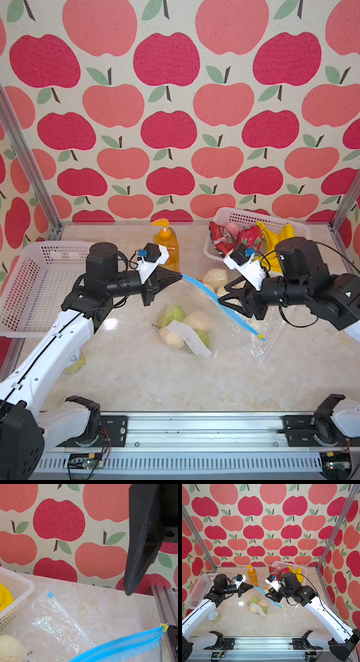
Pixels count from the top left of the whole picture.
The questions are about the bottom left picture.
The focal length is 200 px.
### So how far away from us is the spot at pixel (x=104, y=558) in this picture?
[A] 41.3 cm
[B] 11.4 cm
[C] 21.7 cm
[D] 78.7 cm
[D]

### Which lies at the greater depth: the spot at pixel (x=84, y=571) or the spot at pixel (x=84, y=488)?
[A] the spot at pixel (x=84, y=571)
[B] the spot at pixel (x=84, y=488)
[A]

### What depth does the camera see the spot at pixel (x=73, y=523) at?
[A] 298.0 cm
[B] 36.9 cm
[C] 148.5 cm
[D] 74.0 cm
[D]

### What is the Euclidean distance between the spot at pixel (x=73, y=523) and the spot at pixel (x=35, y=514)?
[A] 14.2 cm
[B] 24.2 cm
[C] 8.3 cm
[A]

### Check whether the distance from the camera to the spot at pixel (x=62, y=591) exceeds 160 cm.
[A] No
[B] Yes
[A]

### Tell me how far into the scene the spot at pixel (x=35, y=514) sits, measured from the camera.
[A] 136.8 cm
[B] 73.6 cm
[B]

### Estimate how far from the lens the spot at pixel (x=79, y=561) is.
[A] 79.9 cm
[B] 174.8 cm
[A]

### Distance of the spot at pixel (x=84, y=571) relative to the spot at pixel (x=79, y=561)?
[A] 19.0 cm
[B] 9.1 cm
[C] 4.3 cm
[C]

